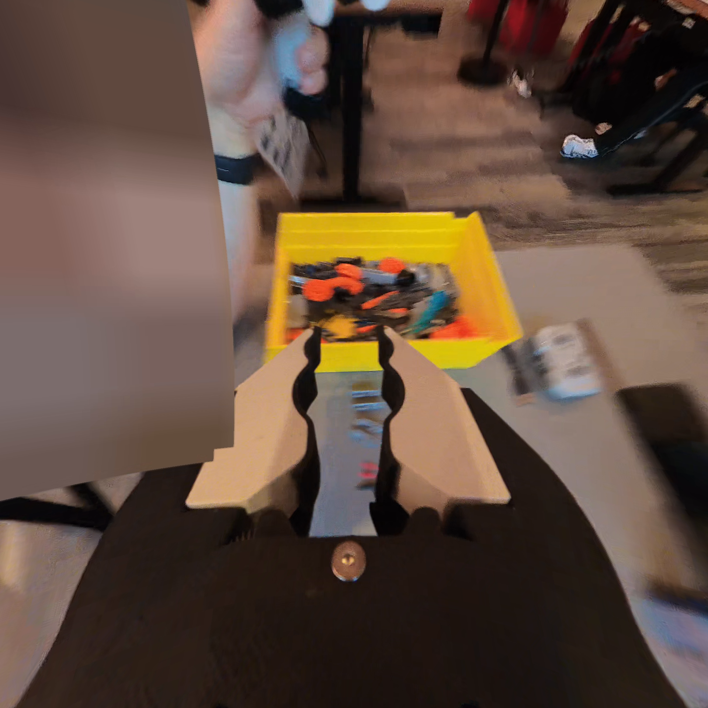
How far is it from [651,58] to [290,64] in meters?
2.661

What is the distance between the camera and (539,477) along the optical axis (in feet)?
0.222

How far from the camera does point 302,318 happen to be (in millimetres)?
436

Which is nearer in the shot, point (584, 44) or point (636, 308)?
point (636, 308)

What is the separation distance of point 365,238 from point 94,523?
0.480 m

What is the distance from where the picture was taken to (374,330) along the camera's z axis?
0.441 meters

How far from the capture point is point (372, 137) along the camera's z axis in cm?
197.0

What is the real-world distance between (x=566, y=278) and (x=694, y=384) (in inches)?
9.44

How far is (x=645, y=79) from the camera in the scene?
5.724 feet

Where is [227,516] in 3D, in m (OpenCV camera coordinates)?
(-0.026, 0.033, 0.061)

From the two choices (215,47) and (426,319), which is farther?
(426,319)

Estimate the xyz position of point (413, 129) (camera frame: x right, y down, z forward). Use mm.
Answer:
(404, -1529, 2027)

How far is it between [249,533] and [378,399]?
360 mm

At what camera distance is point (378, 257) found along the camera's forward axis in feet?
1.612

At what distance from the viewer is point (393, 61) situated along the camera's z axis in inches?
97.82

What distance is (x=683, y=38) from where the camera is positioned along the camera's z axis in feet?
4.352

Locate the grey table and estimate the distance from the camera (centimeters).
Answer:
(555, 440), 40.3 centimeters

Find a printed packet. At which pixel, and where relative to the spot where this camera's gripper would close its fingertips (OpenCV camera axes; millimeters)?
[559, 360], offset (290, 22, 263)

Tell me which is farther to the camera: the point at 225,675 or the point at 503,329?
the point at 503,329
